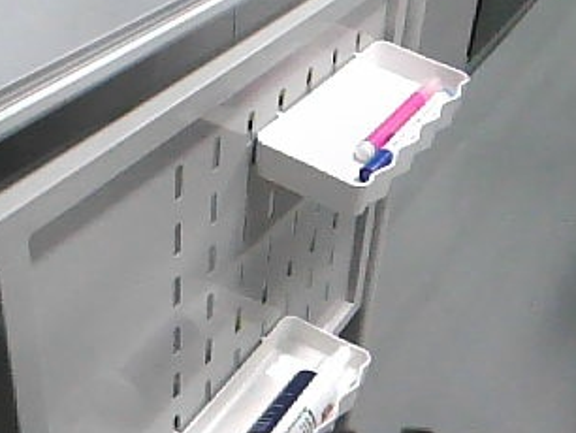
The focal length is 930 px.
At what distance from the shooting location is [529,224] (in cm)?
197.1

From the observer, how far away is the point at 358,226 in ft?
2.92

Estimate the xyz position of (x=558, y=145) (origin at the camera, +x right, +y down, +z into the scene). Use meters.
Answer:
(0.670, -0.176, 2.258)

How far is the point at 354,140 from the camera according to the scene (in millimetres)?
673

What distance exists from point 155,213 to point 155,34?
0.383 feet

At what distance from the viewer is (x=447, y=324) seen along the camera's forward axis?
5.531 ft

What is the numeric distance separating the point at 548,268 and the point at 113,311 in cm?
145.9

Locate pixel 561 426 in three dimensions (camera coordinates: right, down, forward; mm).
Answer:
(454, 349, 1501)

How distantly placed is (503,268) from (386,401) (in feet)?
1.51

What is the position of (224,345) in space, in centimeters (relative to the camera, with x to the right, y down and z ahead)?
(-4.7, 9.7, 70.5)

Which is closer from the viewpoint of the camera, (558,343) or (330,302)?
(330,302)

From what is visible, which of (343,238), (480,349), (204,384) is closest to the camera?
(204,384)

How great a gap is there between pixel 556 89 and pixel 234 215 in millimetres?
2049

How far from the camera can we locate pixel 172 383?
639 mm

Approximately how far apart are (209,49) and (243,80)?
38 mm

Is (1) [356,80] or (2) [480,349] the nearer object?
(1) [356,80]

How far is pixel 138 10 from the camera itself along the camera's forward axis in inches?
17.43

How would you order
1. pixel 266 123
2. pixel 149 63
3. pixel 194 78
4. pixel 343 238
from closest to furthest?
1. pixel 149 63
2. pixel 194 78
3. pixel 266 123
4. pixel 343 238

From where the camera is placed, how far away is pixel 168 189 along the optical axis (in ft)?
1.76

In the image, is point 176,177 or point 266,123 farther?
point 266,123

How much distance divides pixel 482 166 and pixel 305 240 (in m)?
1.44

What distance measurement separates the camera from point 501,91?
2.47 m

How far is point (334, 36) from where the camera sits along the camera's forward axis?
681 mm
